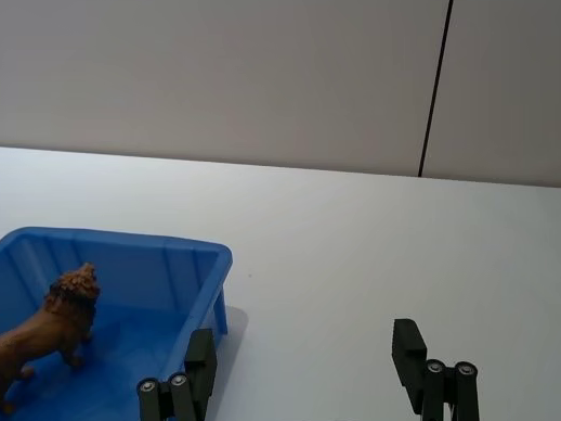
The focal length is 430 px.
the spot at (x=239, y=399) depth	28.7 cm
depth to the spot at (x=444, y=267)	39.9 cm
more remote of the spot at (x=69, y=49) and the spot at (x=507, y=336)	The spot at (x=69, y=49)
range to the spot at (x=426, y=419)	13.1 cm
estimated depth of the spot at (x=22, y=351)	27.0 cm
the spot at (x=260, y=362) observed depth	31.2 cm
d(the spot at (x=260, y=362), the spot at (x=507, y=336))	19.6 cm
the spot at (x=22, y=351) → the spot at (x=239, y=399) length	14.3 cm
